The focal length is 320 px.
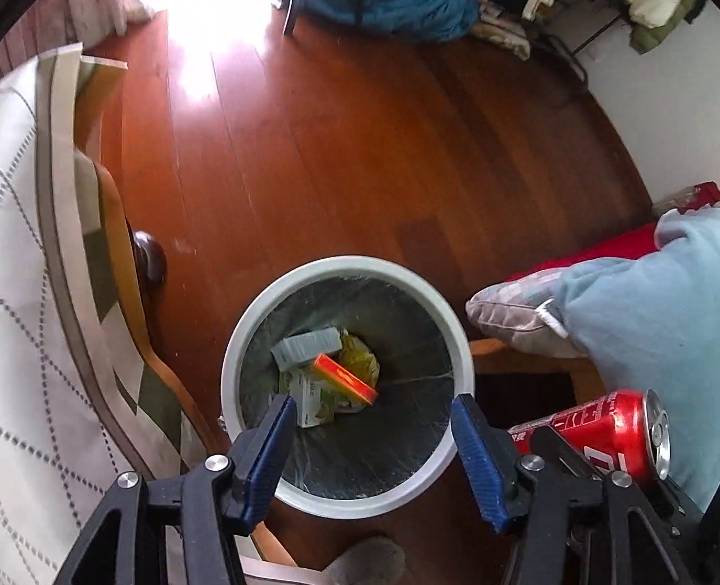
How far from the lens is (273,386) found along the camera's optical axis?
1.309ft

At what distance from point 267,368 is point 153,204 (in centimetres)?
39.8

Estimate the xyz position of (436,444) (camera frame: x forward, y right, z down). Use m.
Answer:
(0.299, 0.079, 0.156)

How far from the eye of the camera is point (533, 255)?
2.431ft

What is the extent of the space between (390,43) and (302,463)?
42.64 inches

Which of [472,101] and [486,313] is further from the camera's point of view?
[472,101]

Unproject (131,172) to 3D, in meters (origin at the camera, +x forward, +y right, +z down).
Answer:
(0.496, -0.461, -0.250)

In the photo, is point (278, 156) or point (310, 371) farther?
point (278, 156)

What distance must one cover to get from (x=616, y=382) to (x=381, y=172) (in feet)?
1.94

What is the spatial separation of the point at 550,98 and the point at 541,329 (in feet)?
4.20

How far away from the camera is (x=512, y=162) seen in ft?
2.62

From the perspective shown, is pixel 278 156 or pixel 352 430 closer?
pixel 352 430

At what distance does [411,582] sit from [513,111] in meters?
1.37

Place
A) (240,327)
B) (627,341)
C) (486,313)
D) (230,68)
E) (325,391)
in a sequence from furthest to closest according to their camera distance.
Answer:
(230,68) → (325,391) → (486,313) → (240,327) → (627,341)

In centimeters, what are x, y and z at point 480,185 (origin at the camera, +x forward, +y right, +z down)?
(73.4, 29.8, -27.1)

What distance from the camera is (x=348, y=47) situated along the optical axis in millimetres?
725

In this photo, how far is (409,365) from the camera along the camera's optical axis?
39.7 cm

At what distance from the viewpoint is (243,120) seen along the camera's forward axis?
58.9 cm

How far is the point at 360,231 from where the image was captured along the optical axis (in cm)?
60.8

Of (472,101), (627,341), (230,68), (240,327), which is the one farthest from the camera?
(472,101)

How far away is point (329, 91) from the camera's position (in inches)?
26.23

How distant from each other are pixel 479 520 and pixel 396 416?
1.427 feet

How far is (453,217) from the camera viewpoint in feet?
2.24
